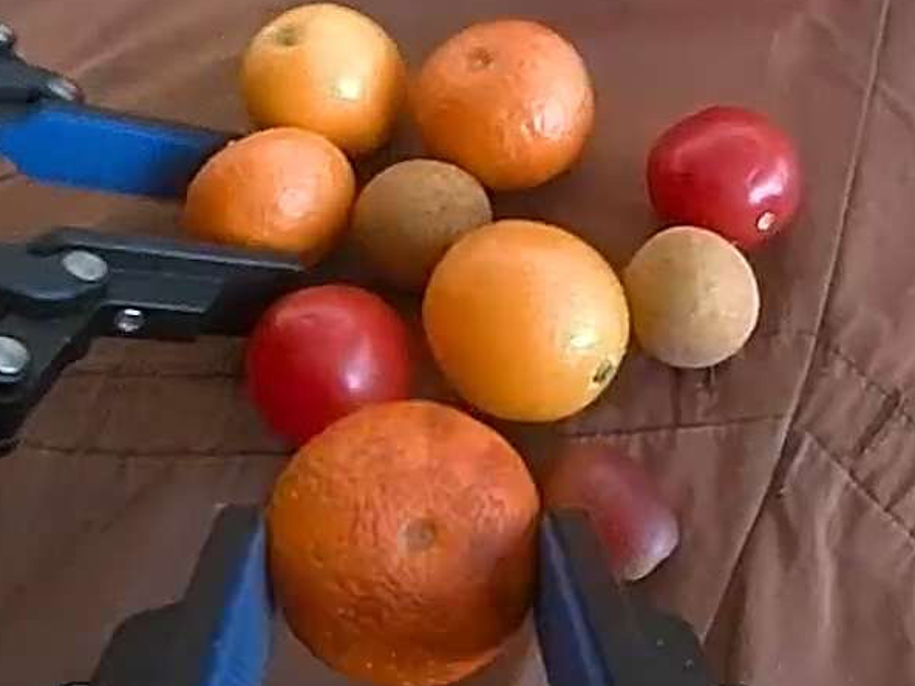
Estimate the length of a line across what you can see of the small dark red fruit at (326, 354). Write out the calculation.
Physical size: about 3.0 cm
Opposite edges: (248, 389), (402, 321)
Size in pixels = sqrt((402 - 248)^2 + (389 - 321)^2) = 168 px
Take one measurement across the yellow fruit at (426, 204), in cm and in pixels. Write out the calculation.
Physical size: about 2.6 cm
Opposite edges: (367, 261), (462, 171)
Size in pixels = sqrt((462 - 367)^2 + (261 - 171)^2) = 131 px
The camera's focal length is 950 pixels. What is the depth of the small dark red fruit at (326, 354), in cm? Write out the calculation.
Depth = focal length * physical size / size in pixels = 950 * 3.0 / 168 = 17.0 cm
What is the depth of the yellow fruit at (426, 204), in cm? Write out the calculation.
Depth = focal length * physical size / size in pixels = 950 * 2.6 / 131 = 18.9 cm
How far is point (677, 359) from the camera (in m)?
0.17
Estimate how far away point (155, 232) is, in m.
0.22
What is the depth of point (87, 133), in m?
0.19
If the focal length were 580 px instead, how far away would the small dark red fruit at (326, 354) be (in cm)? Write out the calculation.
Depth = focal length * physical size / size in pixels = 580 * 3.0 / 168 = 10.4 cm
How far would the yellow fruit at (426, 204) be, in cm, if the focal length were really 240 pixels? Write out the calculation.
Depth = focal length * physical size / size in pixels = 240 * 2.6 / 131 = 4.8 cm
